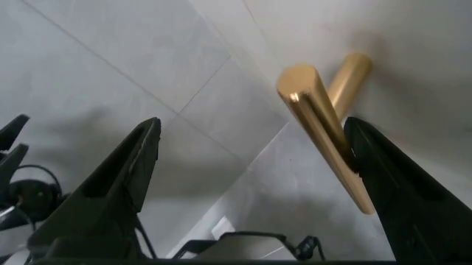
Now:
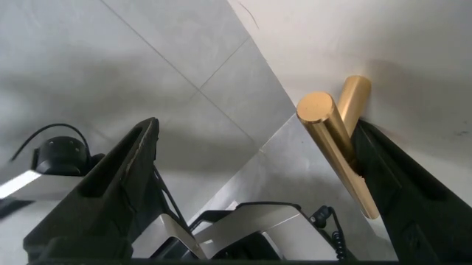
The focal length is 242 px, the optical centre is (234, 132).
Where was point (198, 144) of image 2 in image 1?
[182, 167]
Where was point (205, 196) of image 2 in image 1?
[191, 221]
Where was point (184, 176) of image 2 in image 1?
[170, 200]
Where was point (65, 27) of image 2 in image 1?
[30, 59]
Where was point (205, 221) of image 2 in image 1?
[189, 252]
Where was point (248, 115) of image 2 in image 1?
[233, 134]
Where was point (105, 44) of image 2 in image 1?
[76, 74]
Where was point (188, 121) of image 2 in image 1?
[170, 146]
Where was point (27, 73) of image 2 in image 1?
out of view
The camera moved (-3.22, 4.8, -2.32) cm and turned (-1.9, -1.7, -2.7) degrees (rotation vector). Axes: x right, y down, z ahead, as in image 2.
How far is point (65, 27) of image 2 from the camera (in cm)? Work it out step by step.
In image 1: (30, 59)
Lens distortion: small
Without the rotation = (30, 59) rotated by (1.9, 1.7, 2.7) degrees = (44, 43)
Shift in x = 44 - 65 = -21 px
Pixels from centre = 44 - 234 = -190 px
Depth = (focal length × move right - pixels from centre × move ahead) / shift = (242 × (-3.22) - (-190) × (-2.32)) / (-21) = (-779.24 - 440.8) / (-21) = -1220.04 / (-21) = 58.1 cm
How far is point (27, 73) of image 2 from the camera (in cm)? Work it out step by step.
In image 1: out of view, so can't triangulate
Depth ≈ 58.7 cm
